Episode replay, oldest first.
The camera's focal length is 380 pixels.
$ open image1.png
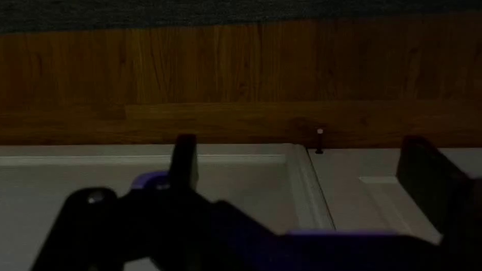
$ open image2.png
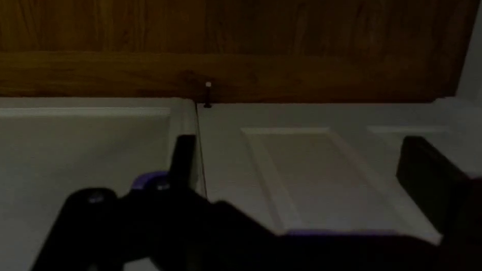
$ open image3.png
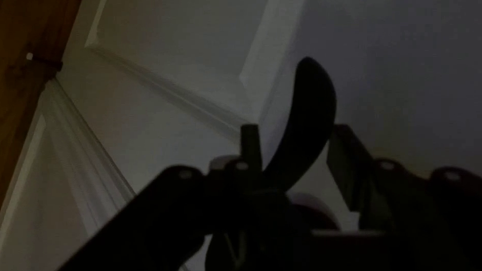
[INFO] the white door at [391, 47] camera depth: 20.2 cm
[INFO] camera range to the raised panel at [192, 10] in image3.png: 40.3 cm
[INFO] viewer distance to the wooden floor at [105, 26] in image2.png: 106.3 cm
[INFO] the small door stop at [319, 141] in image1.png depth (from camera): 120.2 cm
